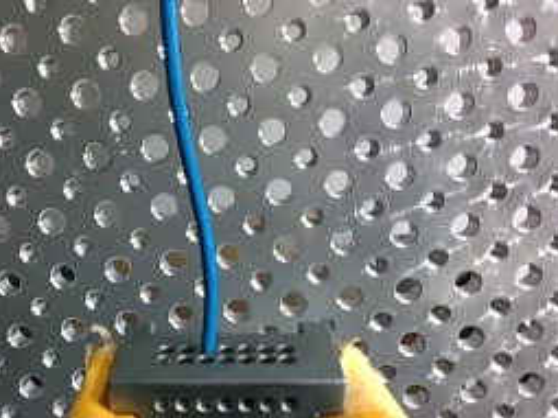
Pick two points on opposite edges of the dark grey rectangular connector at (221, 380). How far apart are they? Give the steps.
Actual size ≈ 4.1 cm
Edges: (110, 380), (342, 380)
Size in the image = 342 − 110 = 232 px
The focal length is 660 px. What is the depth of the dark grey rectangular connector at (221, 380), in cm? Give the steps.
Depth = focal length × actual size / size in the image = 660 × 4.1 / 232 = 11.7 cm
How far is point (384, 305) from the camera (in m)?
0.23
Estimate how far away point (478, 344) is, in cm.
23.6
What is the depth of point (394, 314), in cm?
23.3
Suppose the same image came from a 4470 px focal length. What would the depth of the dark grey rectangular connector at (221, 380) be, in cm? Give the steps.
Depth = focal length × actual size / size in the image = 4470 × 4.1 / 232 = 79.0 cm
